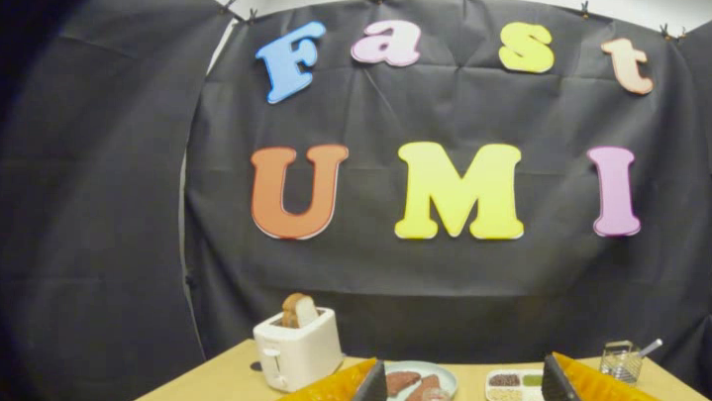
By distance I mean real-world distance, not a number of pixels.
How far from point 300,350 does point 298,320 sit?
8.7 cm

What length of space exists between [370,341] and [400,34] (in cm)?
108.1

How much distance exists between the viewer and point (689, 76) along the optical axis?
0.638 m

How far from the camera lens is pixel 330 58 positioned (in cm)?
99.9

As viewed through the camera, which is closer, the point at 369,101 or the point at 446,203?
the point at 446,203

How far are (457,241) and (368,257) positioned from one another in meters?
0.238

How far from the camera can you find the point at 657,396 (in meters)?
0.299

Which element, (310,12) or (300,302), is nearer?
(300,302)

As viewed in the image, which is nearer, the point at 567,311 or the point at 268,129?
the point at 567,311

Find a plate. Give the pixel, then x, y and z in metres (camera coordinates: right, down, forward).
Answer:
(415, 384), at (0.096, 0.436, 0.567)

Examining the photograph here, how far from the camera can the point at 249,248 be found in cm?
94.0

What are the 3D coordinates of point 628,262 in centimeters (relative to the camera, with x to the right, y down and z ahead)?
(73.9, 18.6, 64.7)

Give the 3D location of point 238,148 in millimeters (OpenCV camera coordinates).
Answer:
(-397, -199, 1008)

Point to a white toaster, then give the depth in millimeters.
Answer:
(298, 348), 558 millimeters

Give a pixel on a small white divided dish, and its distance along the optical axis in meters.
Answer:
[514, 388], 0.490 meters

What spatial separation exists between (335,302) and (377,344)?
17.1cm

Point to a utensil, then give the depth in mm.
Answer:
(623, 360), 413 mm

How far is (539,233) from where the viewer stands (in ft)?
2.409

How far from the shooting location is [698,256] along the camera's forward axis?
1.818 feet

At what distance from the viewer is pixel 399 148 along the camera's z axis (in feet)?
2.898

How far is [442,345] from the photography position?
746 mm
